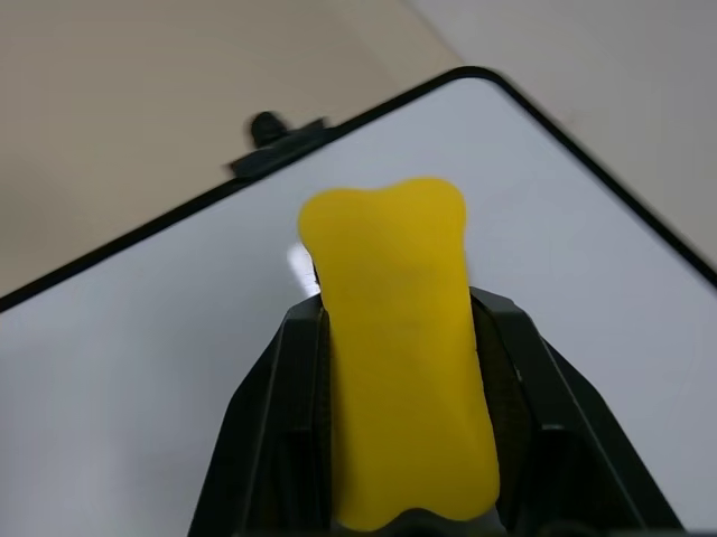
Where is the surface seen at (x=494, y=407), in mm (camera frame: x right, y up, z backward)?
(24, -24, -75)

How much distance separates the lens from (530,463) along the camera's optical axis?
0.06 m

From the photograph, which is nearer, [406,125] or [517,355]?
[517,355]

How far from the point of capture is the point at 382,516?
7.4 centimetres

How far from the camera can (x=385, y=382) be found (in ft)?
0.26

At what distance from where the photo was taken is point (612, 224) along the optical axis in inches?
4.34

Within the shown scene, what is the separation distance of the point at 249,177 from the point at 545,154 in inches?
3.13

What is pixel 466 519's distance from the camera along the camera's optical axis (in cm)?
7.3

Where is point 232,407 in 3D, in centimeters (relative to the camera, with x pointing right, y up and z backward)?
(-1.8, -2.1, -6.6)

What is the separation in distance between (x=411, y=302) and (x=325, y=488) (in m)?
0.04

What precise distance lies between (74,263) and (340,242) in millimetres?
78

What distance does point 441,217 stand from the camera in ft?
0.30

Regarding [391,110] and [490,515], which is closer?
[490,515]

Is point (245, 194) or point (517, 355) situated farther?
point (245, 194)

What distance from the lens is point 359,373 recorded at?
0.266ft

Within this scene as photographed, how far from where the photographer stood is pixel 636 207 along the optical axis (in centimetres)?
13.2

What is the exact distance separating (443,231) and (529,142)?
4.9 cm

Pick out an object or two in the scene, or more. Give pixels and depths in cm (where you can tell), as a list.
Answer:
- black knob (269, 124)
- eraser (398, 335): 8.3 cm
